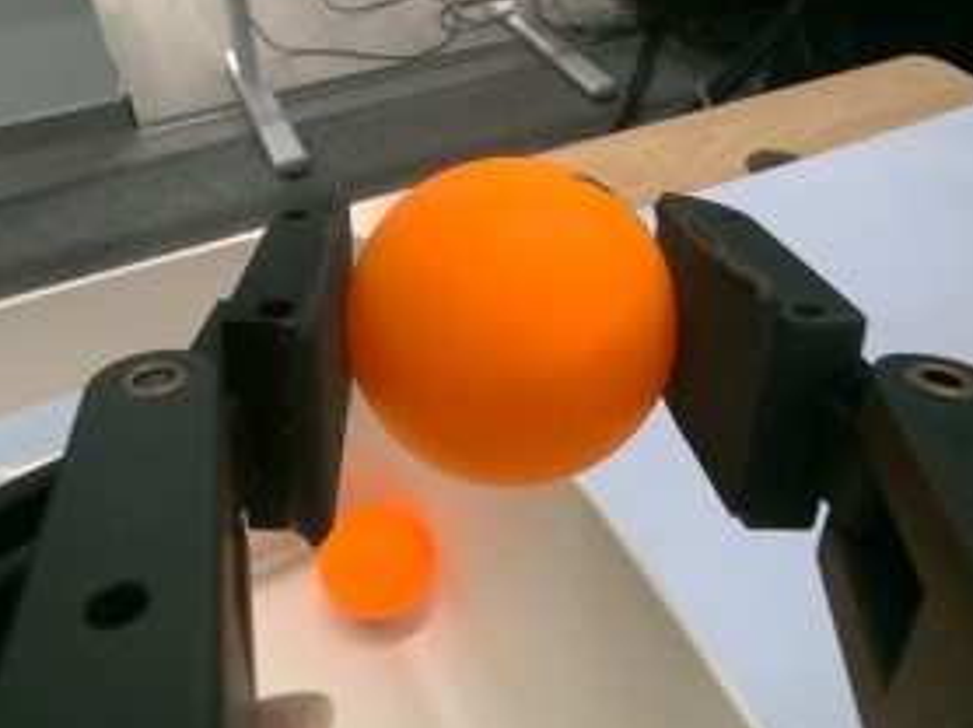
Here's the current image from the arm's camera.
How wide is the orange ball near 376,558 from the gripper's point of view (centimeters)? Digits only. 4.0
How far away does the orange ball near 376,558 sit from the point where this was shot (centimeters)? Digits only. 27.3
